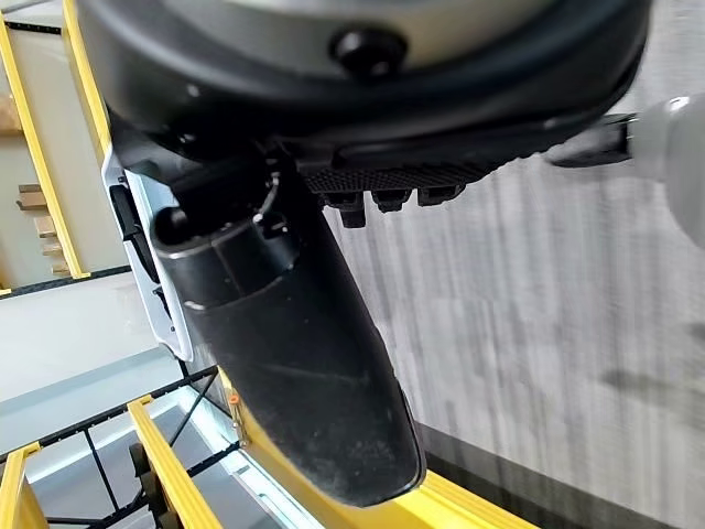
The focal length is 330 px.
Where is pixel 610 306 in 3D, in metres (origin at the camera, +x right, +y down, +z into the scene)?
(0.438, 0.056, 0.565)

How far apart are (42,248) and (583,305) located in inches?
107.96

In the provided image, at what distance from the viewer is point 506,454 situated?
2.633ft

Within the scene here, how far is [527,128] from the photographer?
55 mm

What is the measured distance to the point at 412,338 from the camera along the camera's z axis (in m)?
0.960

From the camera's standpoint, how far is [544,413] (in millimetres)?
705

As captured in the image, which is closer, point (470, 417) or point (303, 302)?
point (303, 302)

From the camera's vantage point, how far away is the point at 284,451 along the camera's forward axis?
0.082 meters

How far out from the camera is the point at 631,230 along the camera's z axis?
0.516 m

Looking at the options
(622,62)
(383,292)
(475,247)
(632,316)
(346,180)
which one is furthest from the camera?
(383,292)

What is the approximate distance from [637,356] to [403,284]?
1.691 ft

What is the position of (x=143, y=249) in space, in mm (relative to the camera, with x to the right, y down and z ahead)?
(-549, -64, 870)

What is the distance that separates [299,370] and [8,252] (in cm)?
270.2

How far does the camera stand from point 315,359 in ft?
0.234

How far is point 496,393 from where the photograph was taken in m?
0.785

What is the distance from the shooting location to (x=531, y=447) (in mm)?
746

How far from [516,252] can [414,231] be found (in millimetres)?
259

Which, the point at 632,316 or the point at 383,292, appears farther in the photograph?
the point at 383,292

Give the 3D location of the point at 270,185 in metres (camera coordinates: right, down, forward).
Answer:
(-0.015, -0.016, 0.062)

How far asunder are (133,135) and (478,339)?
32.35 inches

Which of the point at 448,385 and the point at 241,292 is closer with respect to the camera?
the point at 241,292

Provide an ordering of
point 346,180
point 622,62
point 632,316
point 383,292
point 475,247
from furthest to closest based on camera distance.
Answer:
1. point 383,292
2. point 475,247
3. point 632,316
4. point 346,180
5. point 622,62

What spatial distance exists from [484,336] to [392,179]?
30.62 inches
